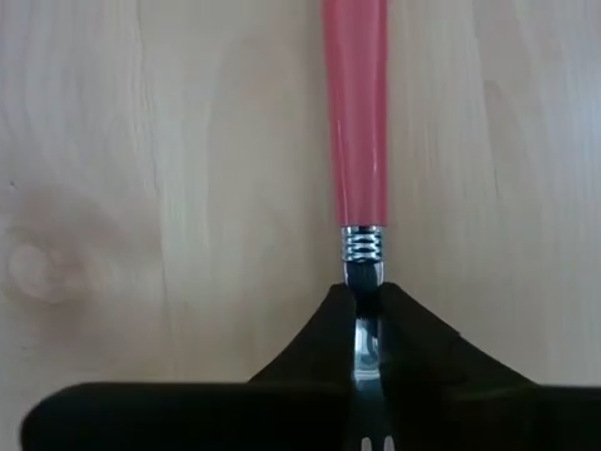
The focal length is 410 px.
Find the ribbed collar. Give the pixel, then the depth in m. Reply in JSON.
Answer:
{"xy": [361, 244], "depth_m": 0.103}

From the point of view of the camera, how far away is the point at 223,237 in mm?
113

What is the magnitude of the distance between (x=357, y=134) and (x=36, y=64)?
90mm

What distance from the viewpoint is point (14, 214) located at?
113mm

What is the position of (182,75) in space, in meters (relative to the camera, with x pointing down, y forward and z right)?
(-0.041, 0.114, -0.033)

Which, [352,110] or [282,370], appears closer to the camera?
[282,370]

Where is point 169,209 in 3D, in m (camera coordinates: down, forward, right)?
(-0.004, 0.113, -0.036)

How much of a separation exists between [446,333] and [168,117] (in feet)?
0.296

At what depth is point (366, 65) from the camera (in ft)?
0.346

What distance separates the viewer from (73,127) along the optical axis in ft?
0.374

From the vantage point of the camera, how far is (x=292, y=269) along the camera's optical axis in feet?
0.369

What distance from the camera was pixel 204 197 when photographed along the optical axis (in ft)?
0.372

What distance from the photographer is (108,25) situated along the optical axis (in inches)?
4.53

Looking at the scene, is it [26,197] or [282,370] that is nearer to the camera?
[282,370]

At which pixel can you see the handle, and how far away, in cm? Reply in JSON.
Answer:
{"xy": [356, 113], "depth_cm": 10.5}

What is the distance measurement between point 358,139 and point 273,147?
0.080 ft

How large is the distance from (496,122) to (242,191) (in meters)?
0.075

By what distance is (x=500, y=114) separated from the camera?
114 mm
